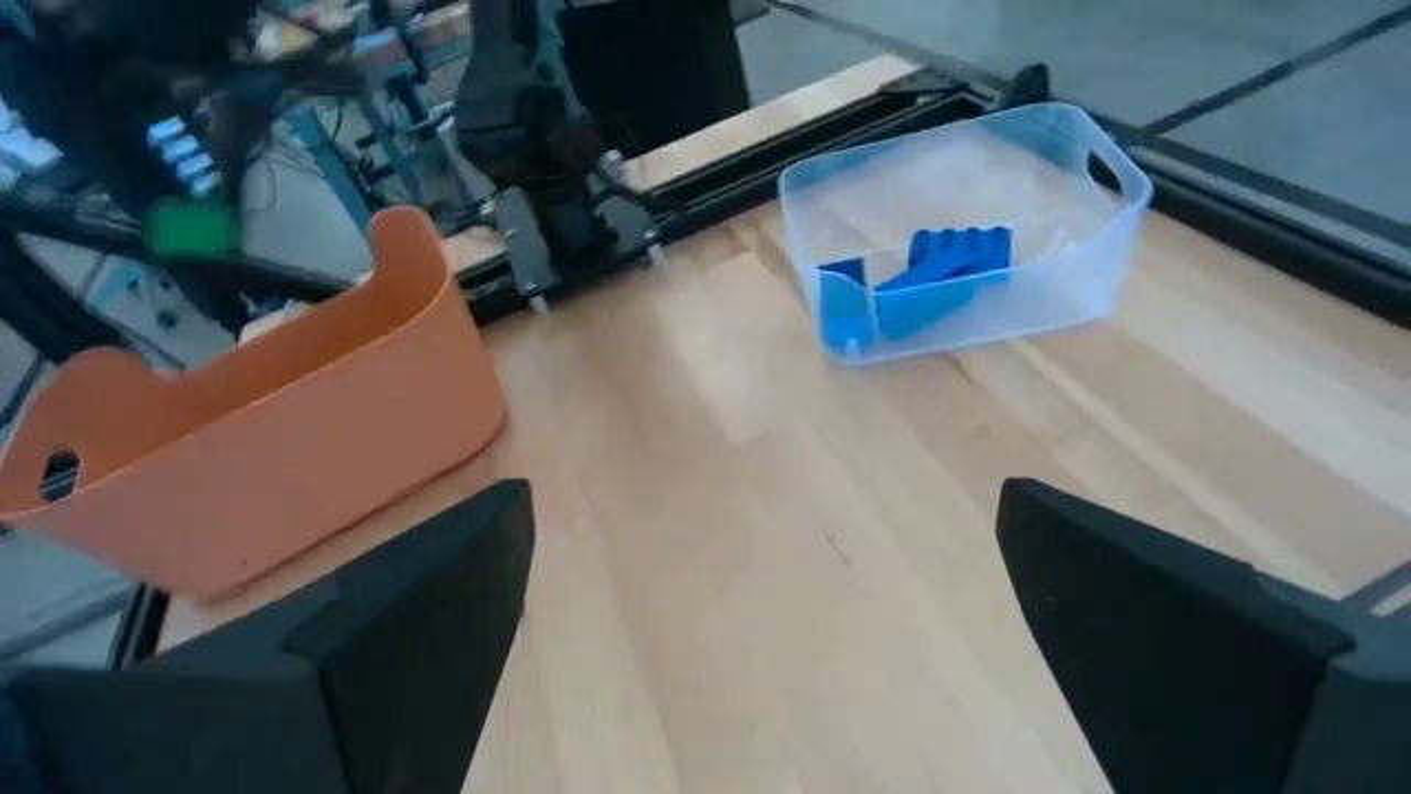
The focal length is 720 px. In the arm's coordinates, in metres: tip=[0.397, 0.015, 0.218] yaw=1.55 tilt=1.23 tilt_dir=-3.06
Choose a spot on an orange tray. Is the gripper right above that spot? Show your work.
Orange tray: pixel (263, 431)
Going straight down, the gripper lands: below the picture
Offset right in the picture ≈ -0.281 m
Offset up in the picture ≈ 0.199 m
Picture right, in the arm's axes = (cos(yaw), sin(yaw)) = (cos(1.55), sin(1.55)) = (0.021, 1.000)
Picture up, in the arm's axes = (-sin(yaw), cos(yaw)) = (-1.000, 0.021)
Move = offset right × picture right + offset up × picture up = -0.281 × (0.021, 1.000) + 0.199 × (-1.000, 0.021) = (-0.205, -0.277) m
Goal = tip + move = (0.397, 0.015) + (-0.205, -0.277) = (0.192, -0.262) m
Distance to move = √((-0.205)² + (-0.277)²) = 0.345 m
Lined up (within 0.02 m)? 0.345 ≥ 0.02, so no
